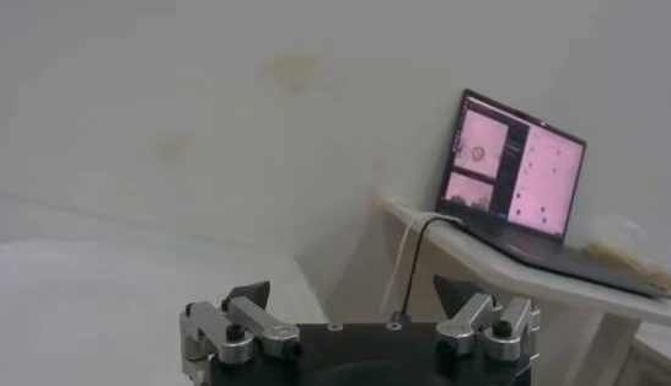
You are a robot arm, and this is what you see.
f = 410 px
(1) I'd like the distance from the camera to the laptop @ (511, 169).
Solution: ~88.4 cm
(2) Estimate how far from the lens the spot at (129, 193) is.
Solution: ~66.1 cm
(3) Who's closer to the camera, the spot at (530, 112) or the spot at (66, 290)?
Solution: the spot at (66, 290)
